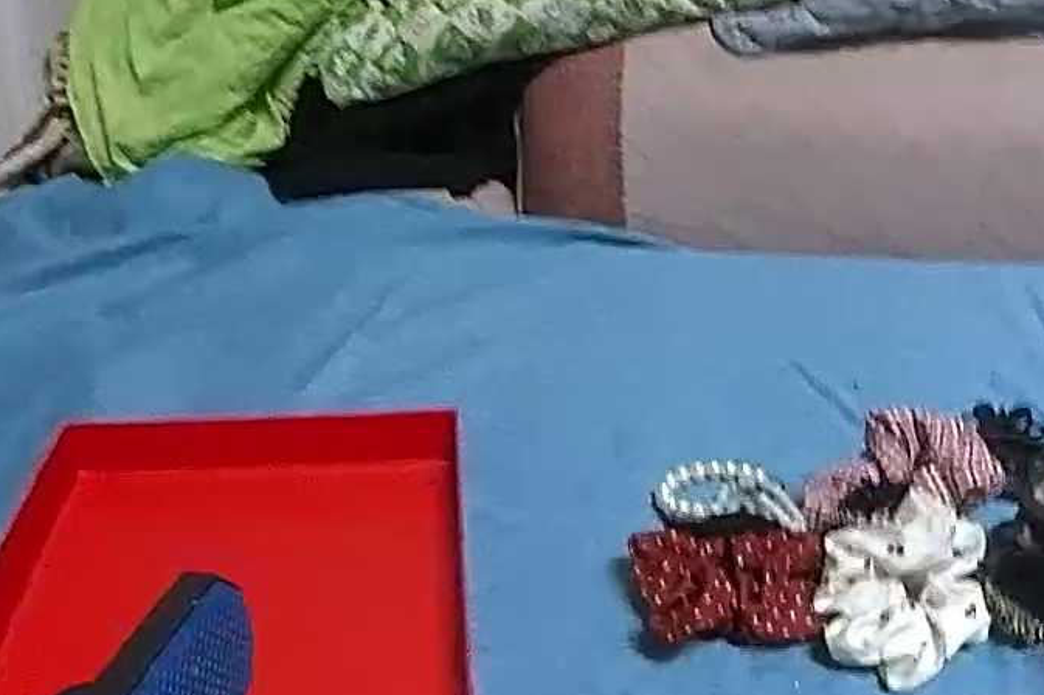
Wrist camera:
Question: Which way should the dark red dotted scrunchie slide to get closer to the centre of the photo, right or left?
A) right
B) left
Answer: B)

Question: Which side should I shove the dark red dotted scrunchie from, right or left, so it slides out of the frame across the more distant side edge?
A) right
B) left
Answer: A)

